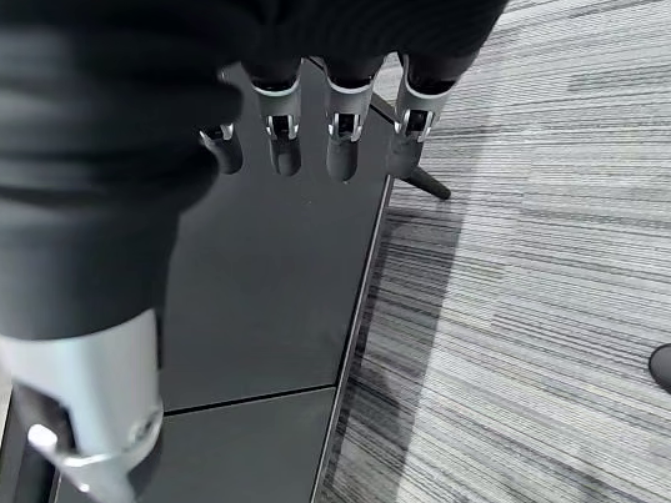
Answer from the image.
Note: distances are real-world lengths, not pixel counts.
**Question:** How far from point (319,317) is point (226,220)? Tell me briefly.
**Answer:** Around 17.9cm.

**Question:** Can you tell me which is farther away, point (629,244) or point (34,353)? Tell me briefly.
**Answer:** point (629,244)

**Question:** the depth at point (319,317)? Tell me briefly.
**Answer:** Somewhere near 48.3cm.

